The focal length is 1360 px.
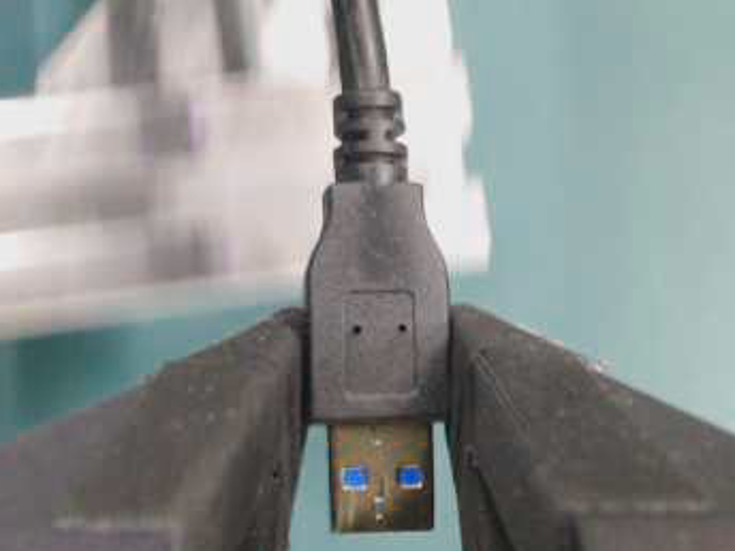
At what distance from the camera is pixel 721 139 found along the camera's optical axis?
0.763 ft

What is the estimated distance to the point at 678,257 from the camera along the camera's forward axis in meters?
0.231

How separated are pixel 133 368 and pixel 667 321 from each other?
89mm

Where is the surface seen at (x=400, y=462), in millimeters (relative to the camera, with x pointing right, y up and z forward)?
(3, -19, 137)

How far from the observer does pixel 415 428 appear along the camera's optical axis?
0.450 ft

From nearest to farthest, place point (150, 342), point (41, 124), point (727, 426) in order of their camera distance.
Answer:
point (727, 426), point (41, 124), point (150, 342)

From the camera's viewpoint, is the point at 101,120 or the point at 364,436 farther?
the point at 101,120

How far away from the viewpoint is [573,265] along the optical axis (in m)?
0.228

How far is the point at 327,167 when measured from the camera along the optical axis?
19.3cm

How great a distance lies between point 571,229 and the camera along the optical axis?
0.747 feet

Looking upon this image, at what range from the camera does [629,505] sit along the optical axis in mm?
80

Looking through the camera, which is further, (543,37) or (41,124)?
(543,37)

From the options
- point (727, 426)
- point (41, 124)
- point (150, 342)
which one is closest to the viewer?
point (727, 426)

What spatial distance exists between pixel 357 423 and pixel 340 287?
0.046 ft

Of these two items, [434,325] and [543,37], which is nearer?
[434,325]

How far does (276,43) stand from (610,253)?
72 mm

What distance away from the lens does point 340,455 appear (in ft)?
0.449

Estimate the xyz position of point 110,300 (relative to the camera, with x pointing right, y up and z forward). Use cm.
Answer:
(-3.6, -0.3, 18.8)

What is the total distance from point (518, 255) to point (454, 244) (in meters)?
0.032

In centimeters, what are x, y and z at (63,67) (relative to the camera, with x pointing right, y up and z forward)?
(-4.2, 2.9, 18.7)

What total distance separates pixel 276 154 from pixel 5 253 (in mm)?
40

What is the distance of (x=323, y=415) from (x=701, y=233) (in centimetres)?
11.7

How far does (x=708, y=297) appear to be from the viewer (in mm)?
232
